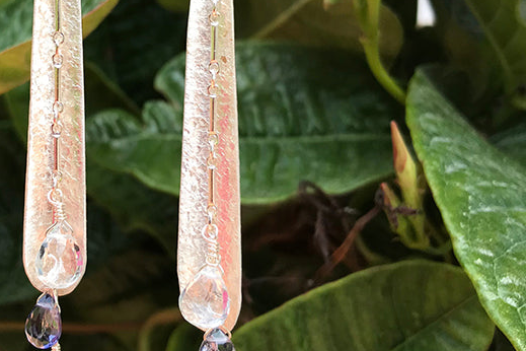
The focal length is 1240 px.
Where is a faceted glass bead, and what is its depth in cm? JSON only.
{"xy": [60, 258], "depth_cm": 14.4}
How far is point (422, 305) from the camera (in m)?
0.18
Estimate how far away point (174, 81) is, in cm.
20.2
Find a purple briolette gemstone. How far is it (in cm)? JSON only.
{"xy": [44, 323], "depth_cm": 15.0}
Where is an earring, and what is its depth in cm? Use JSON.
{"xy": [213, 180], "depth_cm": 14.4}
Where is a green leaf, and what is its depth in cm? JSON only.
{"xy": [269, 126], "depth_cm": 19.9}
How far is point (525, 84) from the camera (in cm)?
20.3
